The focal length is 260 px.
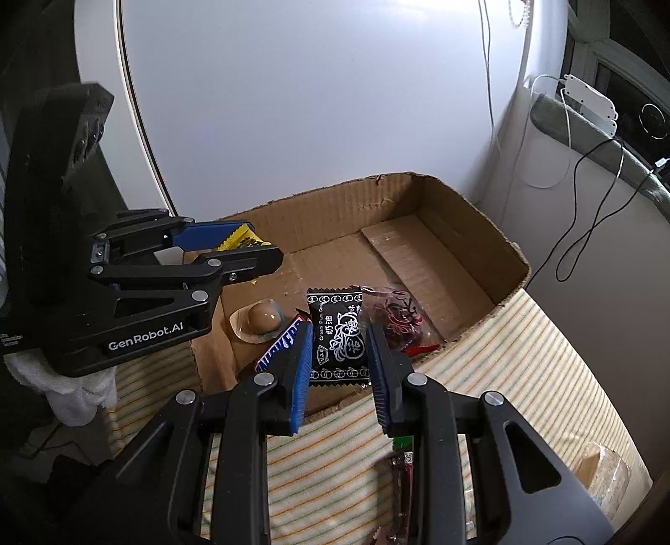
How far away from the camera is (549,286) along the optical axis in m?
0.447

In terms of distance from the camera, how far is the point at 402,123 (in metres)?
0.297

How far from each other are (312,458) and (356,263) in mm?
178

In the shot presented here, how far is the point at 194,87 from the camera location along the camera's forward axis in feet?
0.500

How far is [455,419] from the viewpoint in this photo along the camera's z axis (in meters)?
0.062

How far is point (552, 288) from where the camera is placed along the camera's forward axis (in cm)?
43.7

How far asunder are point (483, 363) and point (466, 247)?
0.119 metres

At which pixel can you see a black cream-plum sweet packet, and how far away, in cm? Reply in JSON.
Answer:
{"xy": [337, 331], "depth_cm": 11.9}

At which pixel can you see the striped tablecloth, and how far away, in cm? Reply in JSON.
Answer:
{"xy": [515, 369], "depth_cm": 17.8}

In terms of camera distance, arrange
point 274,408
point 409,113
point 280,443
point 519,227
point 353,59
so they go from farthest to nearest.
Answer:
1. point 519,227
2. point 409,113
3. point 353,59
4. point 280,443
5. point 274,408

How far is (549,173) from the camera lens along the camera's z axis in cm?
36.9

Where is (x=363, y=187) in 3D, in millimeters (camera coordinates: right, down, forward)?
(27, -79, 253)

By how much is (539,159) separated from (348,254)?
470mm

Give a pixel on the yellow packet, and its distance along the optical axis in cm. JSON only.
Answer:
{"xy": [239, 239], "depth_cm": 16.5}

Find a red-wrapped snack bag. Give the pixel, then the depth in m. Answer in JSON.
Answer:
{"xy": [392, 315], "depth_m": 0.178}

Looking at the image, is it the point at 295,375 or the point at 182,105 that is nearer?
the point at 295,375

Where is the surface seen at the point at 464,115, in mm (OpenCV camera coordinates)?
(212, -248, 336)

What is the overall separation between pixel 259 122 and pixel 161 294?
19.3 centimetres

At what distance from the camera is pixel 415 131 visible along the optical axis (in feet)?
1.043

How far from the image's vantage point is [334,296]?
0.132 metres

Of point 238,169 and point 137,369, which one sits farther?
point 238,169
